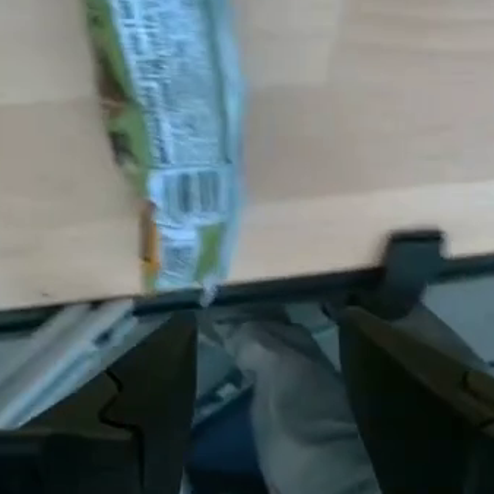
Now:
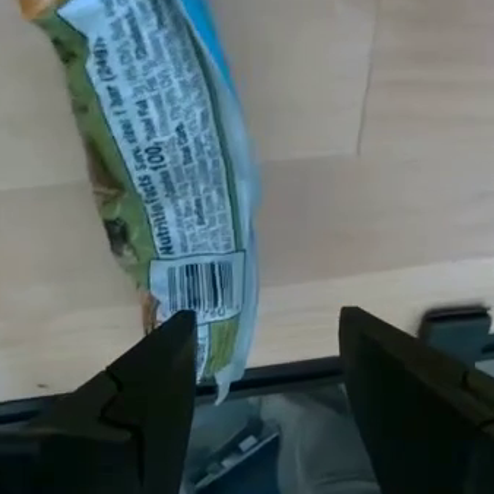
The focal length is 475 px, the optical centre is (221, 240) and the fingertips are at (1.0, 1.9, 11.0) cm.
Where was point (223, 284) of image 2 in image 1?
[212, 191]
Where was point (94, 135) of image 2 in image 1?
[105, 46]
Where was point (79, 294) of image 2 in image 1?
[81, 205]
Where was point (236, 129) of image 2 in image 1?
[228, 46]
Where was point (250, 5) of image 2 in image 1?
out of view
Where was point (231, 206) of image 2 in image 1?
[221, 121]
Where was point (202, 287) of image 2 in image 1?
[193, 194]
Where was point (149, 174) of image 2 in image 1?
[151, 86]
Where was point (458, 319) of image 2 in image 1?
[416, 241]
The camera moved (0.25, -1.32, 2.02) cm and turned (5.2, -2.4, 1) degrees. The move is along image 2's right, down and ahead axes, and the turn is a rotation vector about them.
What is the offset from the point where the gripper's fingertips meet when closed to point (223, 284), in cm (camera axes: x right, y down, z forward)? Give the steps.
In image 1: (212, 191)
Lens distortion: small
Corrected for the turn = (212, 191) rotated by (-5.2, 2.4, -1) degrees = (231, 234)
Disparity in y = 234 - 284 = -50 px
Pixels from centre = 234 - 240 = -6 px
Depth = (focal length × move down - pixels from centre × move ahead) / disparity = (475 × (-1.32) - (-6) × 2.02) / (-50) = (-627 - (-12.12)) / (-50) = -614.88 / (-50) = 12.3 cm
Right of the camera = (x - centre x) × depth / focal length = (223 - 221) × 12.3 / 475 = 0.1 cm
Down from the camera = (y - centre y) × depth / focal length = (284 - 240) × 12.3 / 475 = 1.1 cm
Offset = (right, down, depth) - fingertips = (0.1, 1.1, 12.3) - (1.0, 1.9, 11.0) = (-0.9, -0.8, 1.3) cm
Would closing now pinch that exact spot? no
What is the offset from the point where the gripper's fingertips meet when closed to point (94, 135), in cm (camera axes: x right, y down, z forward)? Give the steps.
In image 1: (105, 46)
Lens distortion: small
Corrected for the turn = (105, 46) rotated by (-5.2, 2.4, -1) degrees = (126, 98)
Disparity in y = 98 - 135 = -37 px
Pixels from centre = 98 - 240 = -142 px
Depth = (focal length × move down - pixels from centre × move ahead) / disparity = (475 × (-1.32) - (-142) × 2.02) / (-37) = (-627 - (-286.84)) / (-37) = -340.16 / (-37) = 9.2 cm
Right of the camera = (x - centre x) × depth / focal length = (94 - 221) × 9.2 / 475 = -2.5 cm
Down from the camera = (y - centre y) × depth / focal length = (135 - 240) × 9.2 / 475 = -2.0 cm
Offset = (right, down, depth) - fingertips = (-2.5, -2.0, 9.2) - (1.0, 1.9, 11.0) = (-3.5, -3.9, -1.8) cm
Would closing now pinch that exact spot? no
